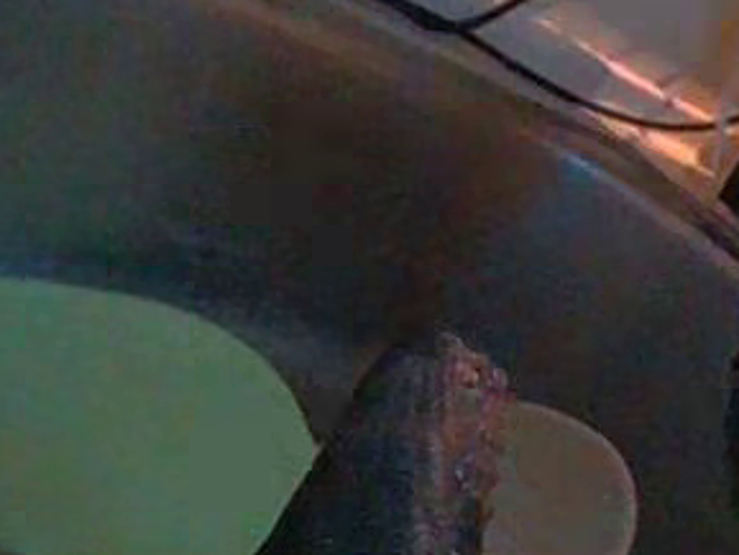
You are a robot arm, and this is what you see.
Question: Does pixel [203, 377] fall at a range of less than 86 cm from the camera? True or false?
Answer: True

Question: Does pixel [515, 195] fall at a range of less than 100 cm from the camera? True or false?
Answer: True

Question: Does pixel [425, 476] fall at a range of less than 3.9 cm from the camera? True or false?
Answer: False

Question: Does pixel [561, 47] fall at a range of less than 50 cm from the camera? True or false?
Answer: False

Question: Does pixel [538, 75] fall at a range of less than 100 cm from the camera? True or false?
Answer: True

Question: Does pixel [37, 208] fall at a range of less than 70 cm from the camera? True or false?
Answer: True

